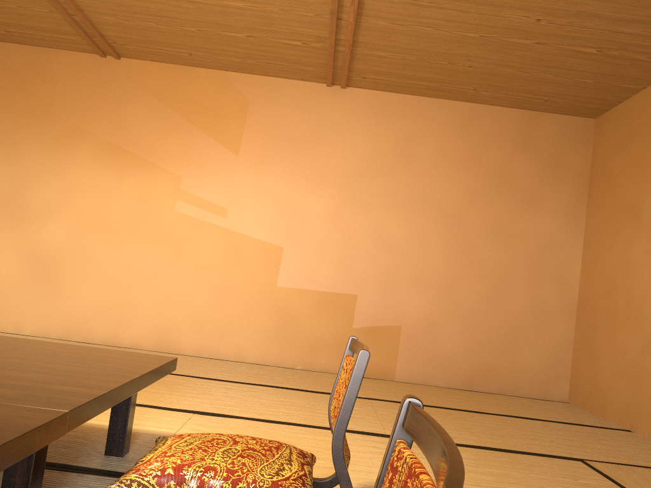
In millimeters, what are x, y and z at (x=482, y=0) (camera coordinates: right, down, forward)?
(921, -1500, 3314)

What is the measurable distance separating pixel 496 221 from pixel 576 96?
3.89ft

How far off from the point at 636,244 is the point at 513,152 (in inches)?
52.8

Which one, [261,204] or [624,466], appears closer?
[624,466]

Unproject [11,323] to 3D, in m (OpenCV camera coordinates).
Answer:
(-2.68, 0.58, 4.80)

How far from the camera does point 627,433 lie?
3757 millimetres

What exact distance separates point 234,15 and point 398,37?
1.14 meters

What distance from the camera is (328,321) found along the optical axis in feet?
15.9

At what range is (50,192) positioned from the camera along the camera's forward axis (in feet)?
16.0

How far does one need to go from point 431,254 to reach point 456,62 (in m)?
1.59

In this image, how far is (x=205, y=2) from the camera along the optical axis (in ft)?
12.4

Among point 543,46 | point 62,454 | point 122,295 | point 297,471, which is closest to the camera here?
point 297,471

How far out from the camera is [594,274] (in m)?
4.65

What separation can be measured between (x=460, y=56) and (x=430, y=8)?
71 centimetres

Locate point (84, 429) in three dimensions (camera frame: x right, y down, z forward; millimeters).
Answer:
(-994, 720, 2323)

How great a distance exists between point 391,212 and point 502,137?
46.9 inches

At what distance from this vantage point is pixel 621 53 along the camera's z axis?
374 cm

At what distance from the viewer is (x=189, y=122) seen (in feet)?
16.2

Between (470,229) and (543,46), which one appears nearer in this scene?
(543,46)

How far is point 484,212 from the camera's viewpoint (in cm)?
493

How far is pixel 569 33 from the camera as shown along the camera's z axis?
11.7ft

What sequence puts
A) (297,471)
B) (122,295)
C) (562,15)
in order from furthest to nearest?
1. (122,295)
2. (562,15)
3. (297,471)

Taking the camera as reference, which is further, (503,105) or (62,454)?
(503,105)
